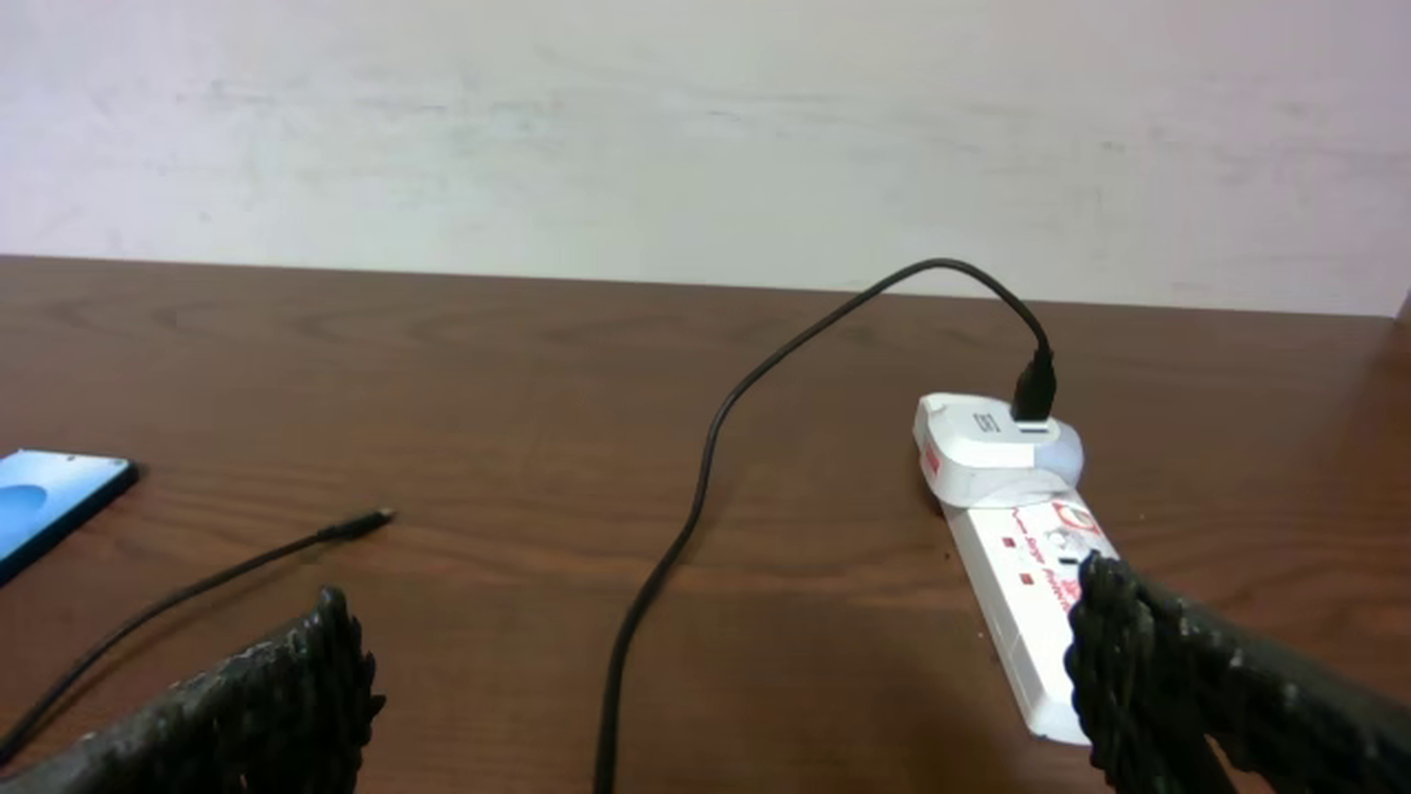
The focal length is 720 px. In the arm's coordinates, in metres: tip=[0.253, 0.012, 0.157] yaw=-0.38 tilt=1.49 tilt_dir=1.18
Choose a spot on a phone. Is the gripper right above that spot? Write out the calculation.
Phone: pixel (60, 486)
Going straight down, the gripper lands: below the picture
Offset right in the picture: about -0.319 m
Offset up in the picture: about 0.222 m
Picture right, in the arm's axes = (cos(yaw), sin(yaw)) = (cos(-0.38), sin(-0.38)) = (0.929, -0.371)
Picture up, in the arm's axes = (-sin(yaw), cos(yaw)) = (0.371, 0.929)
Move = offset right * picture right + offset up * picture up = -0.319 * (0.929, -0.371) + 0.222 * (0.371, 0.929) = (-0.214, 0.325) m
Goal = tip + move = (0.253, 0.012) + (-0.214, 0.325) = (0.039, 0.337) m
Distance to move = sqrt((-0.214)^2 + 0.325^2) = 0.389 m
Lined up (within 0.02 m)? 0.389 >= 0.02, so no
